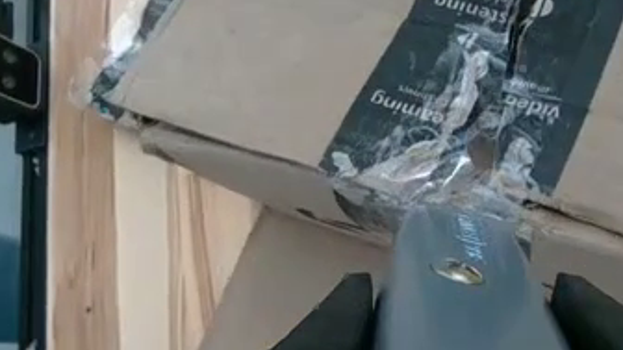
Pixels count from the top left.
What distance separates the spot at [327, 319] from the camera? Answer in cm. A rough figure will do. 8
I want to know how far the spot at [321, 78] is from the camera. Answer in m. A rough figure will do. 0.23
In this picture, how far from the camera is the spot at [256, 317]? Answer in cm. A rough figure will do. 32
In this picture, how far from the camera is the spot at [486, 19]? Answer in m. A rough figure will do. 0.21
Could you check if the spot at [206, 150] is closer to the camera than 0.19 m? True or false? false
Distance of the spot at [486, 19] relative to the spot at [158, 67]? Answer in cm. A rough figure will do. 13
